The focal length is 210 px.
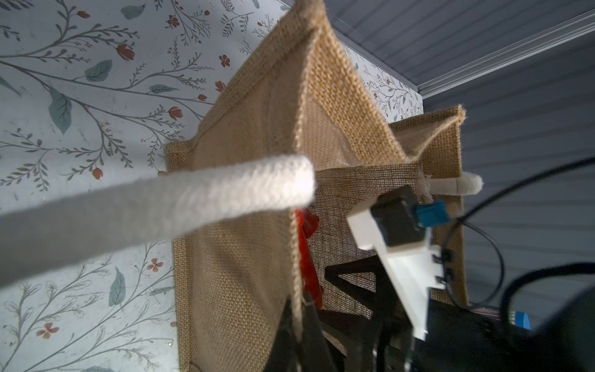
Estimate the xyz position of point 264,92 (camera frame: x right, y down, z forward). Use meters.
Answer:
(-0.014, -0.039, 0.093)

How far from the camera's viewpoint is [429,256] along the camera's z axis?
0.14 m

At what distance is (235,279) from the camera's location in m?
0.14

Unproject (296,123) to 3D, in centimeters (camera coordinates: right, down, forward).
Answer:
(0.0, -2.1, 7.5)

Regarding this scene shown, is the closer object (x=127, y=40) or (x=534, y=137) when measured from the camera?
(x=127, y=40)

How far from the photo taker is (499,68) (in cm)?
60.7

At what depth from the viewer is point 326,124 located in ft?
0.36

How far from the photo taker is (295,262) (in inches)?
3.36

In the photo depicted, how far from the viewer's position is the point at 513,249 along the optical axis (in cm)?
57.1

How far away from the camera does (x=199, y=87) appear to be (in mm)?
286

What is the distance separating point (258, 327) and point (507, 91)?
84.6cm

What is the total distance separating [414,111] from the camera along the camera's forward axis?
70.7 cm

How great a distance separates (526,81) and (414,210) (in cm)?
74.5

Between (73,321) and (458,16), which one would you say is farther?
(458,16)

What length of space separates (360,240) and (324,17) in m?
0.12

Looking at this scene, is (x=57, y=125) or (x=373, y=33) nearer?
(x=57, y=125)

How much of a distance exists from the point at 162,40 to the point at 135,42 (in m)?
0.03
